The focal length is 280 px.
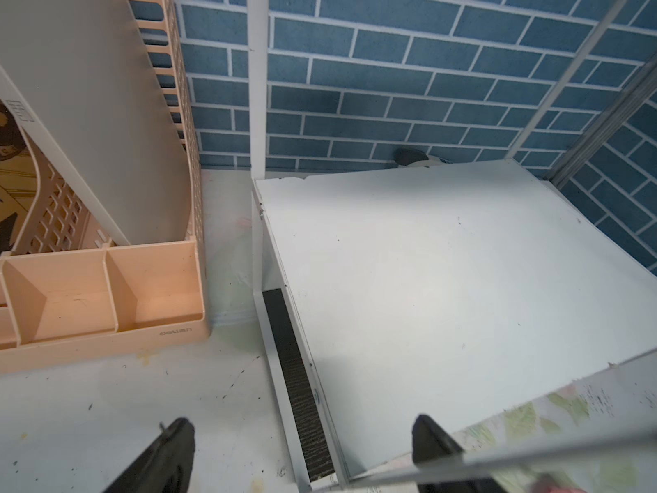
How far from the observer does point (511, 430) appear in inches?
12.47

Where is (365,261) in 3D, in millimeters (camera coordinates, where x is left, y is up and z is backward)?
(-24, -11, -189)

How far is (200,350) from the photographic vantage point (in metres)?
0.29

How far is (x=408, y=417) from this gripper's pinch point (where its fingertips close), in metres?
0.07

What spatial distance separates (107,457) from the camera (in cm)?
21.5

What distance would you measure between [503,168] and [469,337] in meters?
0.21

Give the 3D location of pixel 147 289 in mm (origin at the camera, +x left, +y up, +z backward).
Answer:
(206, -45, -291)

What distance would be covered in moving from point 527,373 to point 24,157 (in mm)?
510

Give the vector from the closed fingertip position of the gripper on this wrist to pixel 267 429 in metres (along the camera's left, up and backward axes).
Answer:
(0.051, -0.114, -0.167)

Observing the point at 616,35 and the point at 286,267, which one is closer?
the point at 286,267

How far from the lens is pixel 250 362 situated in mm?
294

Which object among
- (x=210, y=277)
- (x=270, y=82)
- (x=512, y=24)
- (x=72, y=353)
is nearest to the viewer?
(x=72, y=353)

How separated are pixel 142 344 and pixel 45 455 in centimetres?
10.9

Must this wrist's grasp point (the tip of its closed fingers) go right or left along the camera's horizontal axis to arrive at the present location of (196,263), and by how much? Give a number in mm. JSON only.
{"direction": "left", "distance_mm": 123}

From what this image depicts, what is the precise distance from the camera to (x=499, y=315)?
184 millimetres

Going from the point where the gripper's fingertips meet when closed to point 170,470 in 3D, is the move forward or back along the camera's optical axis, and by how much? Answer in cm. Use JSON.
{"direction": "back", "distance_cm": 2.5}

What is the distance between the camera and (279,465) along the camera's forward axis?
24.3 cm

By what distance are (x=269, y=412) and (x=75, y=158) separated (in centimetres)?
26.9

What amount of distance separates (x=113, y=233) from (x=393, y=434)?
0.28 metres

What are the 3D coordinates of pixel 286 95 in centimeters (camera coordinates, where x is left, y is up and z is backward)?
(7.5, 23.8, -47.8)

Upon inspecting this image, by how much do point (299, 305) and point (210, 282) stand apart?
231 mm

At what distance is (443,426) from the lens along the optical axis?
0.437ft

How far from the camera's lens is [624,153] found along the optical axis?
63.7 centimetres

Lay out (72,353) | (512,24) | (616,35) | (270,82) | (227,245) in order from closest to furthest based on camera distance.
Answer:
(72,353)
(227,245)
(270,82)
(512,24)
(616,35)

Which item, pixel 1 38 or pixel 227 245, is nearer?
pixel 1 38

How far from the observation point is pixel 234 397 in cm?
26.8
